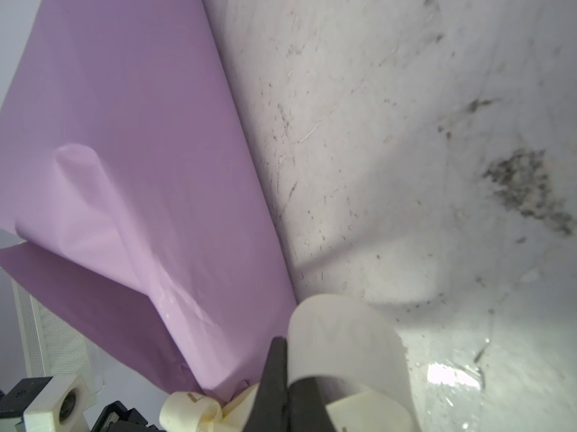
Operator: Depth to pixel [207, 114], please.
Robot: I'd say 152 millimetres.
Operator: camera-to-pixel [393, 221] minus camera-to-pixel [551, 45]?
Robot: 43 millimetres.
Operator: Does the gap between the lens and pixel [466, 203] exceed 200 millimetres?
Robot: No.
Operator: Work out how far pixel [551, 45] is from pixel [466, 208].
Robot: approx 49 millimetres
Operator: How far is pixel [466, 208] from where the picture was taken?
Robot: It's 91 millimetres away.
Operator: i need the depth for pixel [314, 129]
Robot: It's 134 millimetres away.
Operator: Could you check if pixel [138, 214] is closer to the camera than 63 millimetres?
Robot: No.
